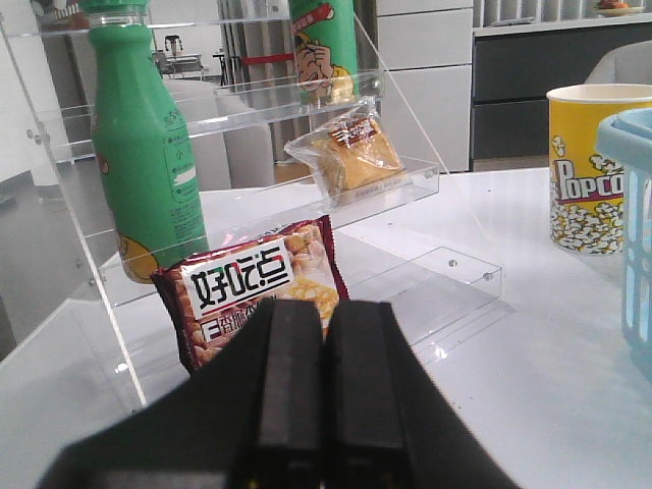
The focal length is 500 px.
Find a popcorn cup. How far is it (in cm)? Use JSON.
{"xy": [591, 167], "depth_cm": 53.8}
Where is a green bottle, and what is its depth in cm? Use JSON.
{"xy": [142, 153], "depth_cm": 34.2}
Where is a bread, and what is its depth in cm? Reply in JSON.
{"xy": [350, 153], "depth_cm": 46.5}
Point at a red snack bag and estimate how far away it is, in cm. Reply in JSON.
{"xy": [254, 285], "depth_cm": 36.1}
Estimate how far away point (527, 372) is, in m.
0.399
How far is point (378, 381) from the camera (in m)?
0.084
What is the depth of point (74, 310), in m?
0.561
